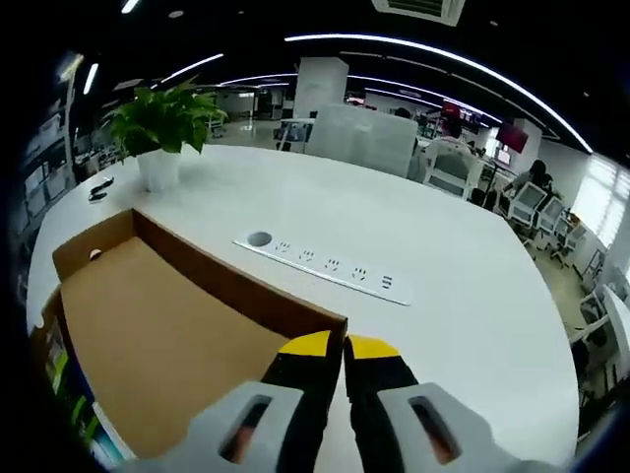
How far does the camera sit from pixel x=410, y=188 (millimeters)?
Measured from the camera, pixel x=410, y=188 is 650 mm away.
Tell me which of pixel x=397, y=279 and pixel x=347, y=232 sits nearer to the lens.
Of the two, pixel x=397, y=279 and pixel x=347, y=232, the one nearest the camera is pixel x=397, y=279.
Find the real distance, not the image one, between pixel x=360, y=321 and pixel x=347, y=232. (in millimeters)
A string stretched from pixel x=360, y=321 to pixel x=347, y=232 would measure 187 mm.
Checking: how far is pixel x=188, y=376 from my camera right now (millimeters)?
From the viewpoint of this photo, pixel x=188, y=376 is 91 mm away.
